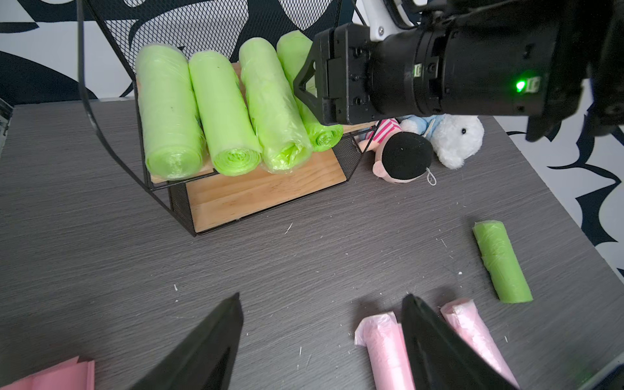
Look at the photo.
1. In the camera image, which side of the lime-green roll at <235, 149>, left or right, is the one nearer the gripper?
right
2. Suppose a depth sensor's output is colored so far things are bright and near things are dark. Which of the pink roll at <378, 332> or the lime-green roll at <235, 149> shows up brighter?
the pink roll
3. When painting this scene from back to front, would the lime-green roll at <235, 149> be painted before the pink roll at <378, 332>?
no
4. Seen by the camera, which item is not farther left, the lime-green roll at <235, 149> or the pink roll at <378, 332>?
the pink roll
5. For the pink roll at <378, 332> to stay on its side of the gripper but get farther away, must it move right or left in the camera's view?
right
